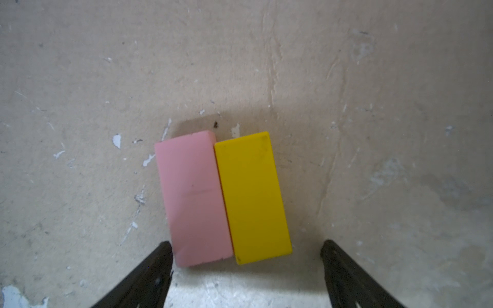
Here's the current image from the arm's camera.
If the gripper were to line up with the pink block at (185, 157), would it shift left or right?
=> left
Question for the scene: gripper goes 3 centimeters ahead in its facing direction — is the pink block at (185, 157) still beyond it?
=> no
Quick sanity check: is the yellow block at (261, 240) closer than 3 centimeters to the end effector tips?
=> yes
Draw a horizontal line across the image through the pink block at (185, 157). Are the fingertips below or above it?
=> below
